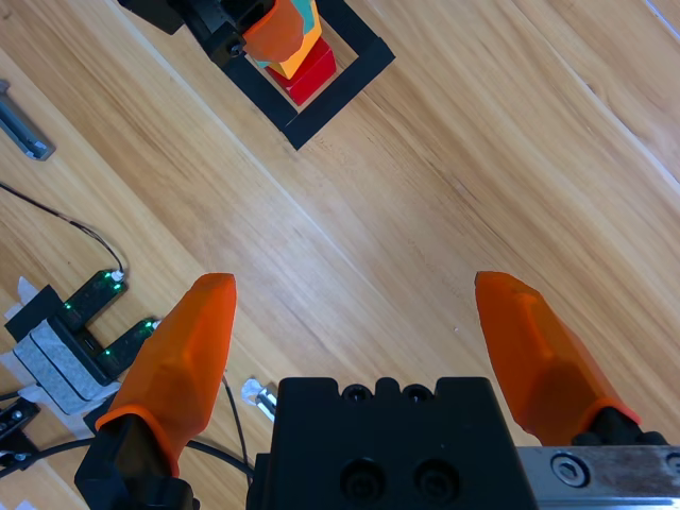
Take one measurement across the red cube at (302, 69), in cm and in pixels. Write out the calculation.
Real span: about 4.1 cm
Opposite edges: (283, 87), (329, 47)
Apparent span = sqrt((329 - 283)^2 + (87 - 47)^2) = 61 px
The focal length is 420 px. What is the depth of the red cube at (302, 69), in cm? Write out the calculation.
Distance from the camera = focal length * real span / apparent span = 420 * 4.1 / 61 = 28.2 cm
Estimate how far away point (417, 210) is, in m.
0.321
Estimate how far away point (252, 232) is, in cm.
33.2
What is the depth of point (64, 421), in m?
0.356
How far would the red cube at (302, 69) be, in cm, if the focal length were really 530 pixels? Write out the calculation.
Distance from the camera = focal length * real span / apparent span = 530 * 4.1 / 61 = 35.6 cm
